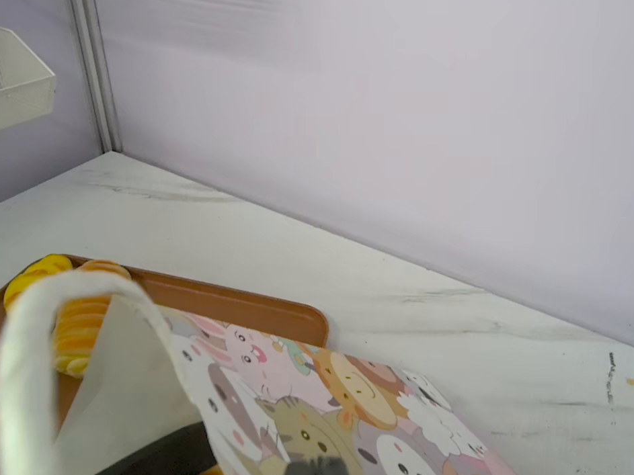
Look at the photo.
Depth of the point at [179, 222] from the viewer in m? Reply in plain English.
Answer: Roughly 0.666 metres from the viewpoint.
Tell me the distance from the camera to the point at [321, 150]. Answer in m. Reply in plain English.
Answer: Close to 0.640 metres.
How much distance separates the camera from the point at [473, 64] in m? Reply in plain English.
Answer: Depth: 0.488 metres.
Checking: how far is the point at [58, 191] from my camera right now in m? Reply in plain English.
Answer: It's about 0.719 metres away.
